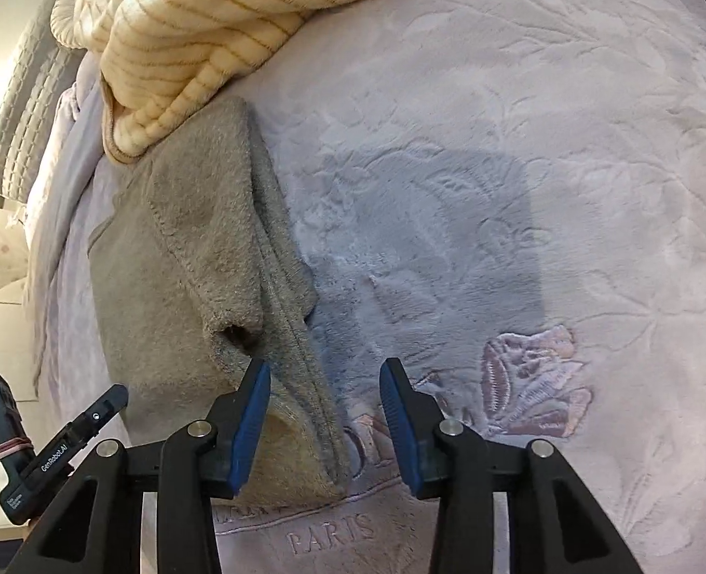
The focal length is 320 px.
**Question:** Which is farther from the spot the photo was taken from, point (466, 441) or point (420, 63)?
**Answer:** Point (420, 63).

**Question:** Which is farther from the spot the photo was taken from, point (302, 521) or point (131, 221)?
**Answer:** Point (131, 221).

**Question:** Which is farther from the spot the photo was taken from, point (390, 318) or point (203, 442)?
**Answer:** Point (390, 318).

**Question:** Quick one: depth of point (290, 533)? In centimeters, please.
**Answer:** 14.7 centimetres.

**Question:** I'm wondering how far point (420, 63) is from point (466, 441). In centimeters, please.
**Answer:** 18.5 centimetres.

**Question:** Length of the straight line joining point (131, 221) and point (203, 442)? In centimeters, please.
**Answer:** 26.1 centimetres.

